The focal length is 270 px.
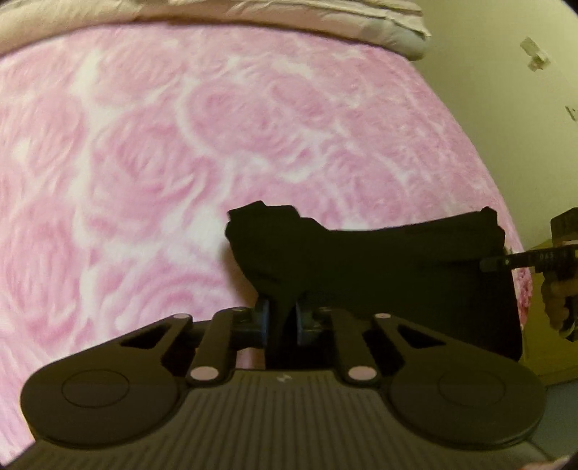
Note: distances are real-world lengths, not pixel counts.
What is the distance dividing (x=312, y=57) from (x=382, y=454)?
1.622ft

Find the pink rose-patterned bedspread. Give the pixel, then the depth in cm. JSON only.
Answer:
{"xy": [145, 163], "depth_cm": 20.3}

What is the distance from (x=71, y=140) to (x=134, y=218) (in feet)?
0.36

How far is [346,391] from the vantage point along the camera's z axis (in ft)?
0.20

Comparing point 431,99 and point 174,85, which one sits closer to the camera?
point 174,85

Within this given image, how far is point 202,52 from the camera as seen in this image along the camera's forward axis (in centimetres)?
28.4

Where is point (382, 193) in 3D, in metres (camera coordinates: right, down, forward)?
(0.112, -0.058, 0.313)

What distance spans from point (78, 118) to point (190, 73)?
14.0cm

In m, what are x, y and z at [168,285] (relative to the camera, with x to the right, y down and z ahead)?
(-0.085, 0.030, 0.180)

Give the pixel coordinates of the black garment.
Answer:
(361, 260)

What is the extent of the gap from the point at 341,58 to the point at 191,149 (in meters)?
0.38

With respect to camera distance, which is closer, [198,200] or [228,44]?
[198,200]

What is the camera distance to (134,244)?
0.585 ft

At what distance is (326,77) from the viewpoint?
373 millimetres

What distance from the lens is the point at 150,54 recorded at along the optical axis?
0.25 meters

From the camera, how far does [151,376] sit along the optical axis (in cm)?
6.1

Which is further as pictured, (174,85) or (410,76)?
(410,76)

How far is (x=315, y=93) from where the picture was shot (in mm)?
340

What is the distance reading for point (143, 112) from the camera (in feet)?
0.72
